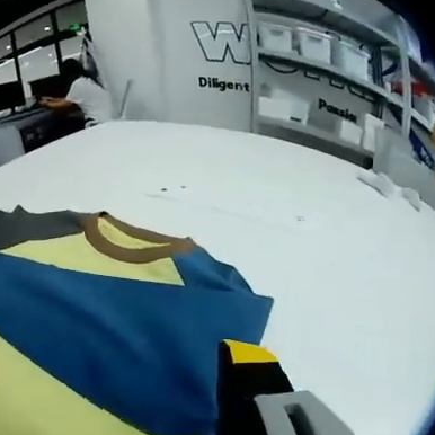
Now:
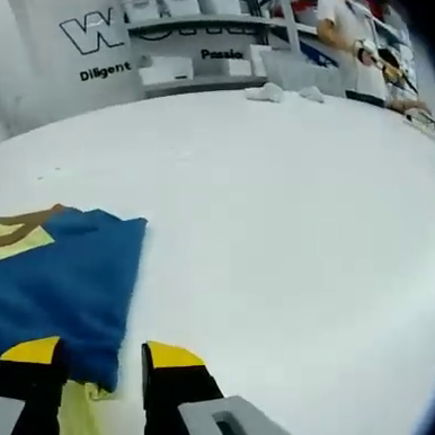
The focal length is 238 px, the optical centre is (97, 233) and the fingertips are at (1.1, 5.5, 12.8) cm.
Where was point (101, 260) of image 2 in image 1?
[231, 332]
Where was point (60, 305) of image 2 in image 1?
[182, 366]
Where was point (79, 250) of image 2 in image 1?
[209, 309]
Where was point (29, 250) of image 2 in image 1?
[154, 283]
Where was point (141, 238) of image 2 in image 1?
[267, 321]
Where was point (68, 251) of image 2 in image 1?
[197, 305]
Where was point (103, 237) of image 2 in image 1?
[234, 303]
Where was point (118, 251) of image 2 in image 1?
[247, 328]
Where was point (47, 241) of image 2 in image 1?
[176, 282]
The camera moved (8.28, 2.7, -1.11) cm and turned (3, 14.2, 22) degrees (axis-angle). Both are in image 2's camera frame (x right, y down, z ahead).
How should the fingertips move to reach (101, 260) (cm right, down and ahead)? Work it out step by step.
Same point in image 1: (231, 332)
Lens distortion: too large to triangulate
Depth by eye ≈ 18.9 cm
Right of the camera = (x - centre x) × depth / focal length = (101 - 97) × 18.9 / 238 = 0.3 cm
Down from the camera = (y - centre y) × depth / focal length = (260 - 233) × 18.9 / 238 = 2.1 cm
From the fingertips = (right, down, depth) - fingertips = (0.3, 2.1, 18.9) - (1.1, 5.5, 12.8) = (-0.8, -3.4, 6.1) cm
Is that point where the fingertips would close? no
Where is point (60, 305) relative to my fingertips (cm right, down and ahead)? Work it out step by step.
Same point in image 1: (182, 366)
Lens distortion: too large to triangulate
Depth by eye ≈ 16.7 cm
Right of the camera ≈ -2.7 cm
Down from the camera ≈ 5.3 cm
From the fingertips = (right, down, depth) - fingertips = (-2.7, 5.3, 16.7) - (1.1, 5.5, 12.8) = (-3.8, -0.2, 3.9) cm
Is that point where the fingertips would close? no
